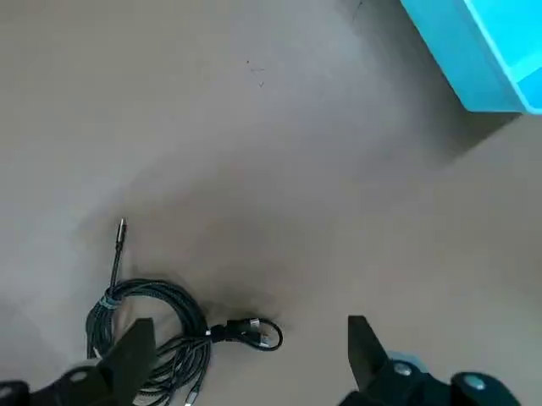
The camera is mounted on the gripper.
**Where along the depth axis is point 38,260, counting from the camera? Roughly is fine.**
41 centimetres

**How far off is point 179,286 from whoever took this picture? Roughly is fine.**
41 centimetres

**Next: point 353,141 or point 146,369, which is closer to the camera?**
point 146,369

**Give the 3D distance separating point 178,212 and point 38,260. Roughly is fine.**
19 centimetres

**What's the spatial distance between point 117,71 and point 192,345? Roughly is fine.**
33 centimetres

**If I'm looking through this camera, how far away is point 117,71? Roughly is fine.**
37 centimetres

**I'm checking: point 192,345 further than 20 centimetres from the camera? Reply YES or NO.**
YES

